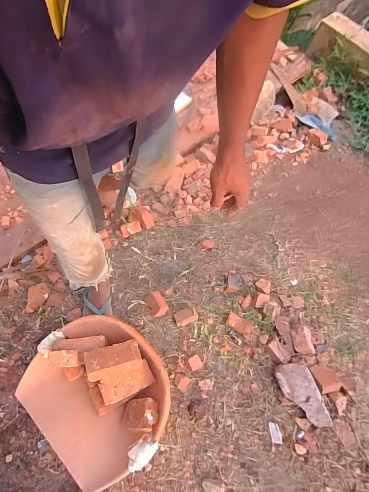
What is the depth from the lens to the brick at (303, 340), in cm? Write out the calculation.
Opposite edges: (298, 326), (306, 355)
Real size across the view ≈ 9.6 cm
Size in pixels = √((306 - 298)² + (355 - 326)²) = 30 px
Focal length ≈ 310 px
Depth = focal length · real size / size in pixels = 310 · 9.6 / 30 = 99.2 cm
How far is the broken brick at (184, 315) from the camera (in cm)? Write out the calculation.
Opposite edges: (174, 321), (196, 312)
Real size across the view ≈ 8.2 cm
Size in pixels = √((196 - 174)² + (321 - 312)²) = 24 px
Depth = focal length · real size / size in pixels = 310 · 8.2 / 24 = 105.9 cm
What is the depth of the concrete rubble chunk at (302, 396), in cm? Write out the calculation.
Opposite edges: (287, 363), (319, 428)
Real size across the view ≈ 21.4 cm
Size in pixels = √((319 - 287)² + (428 - 363)²) = 72 px
Depth = focal length · real size / size in pixels = 310 · 21.4 / 72 = 92.1 cm
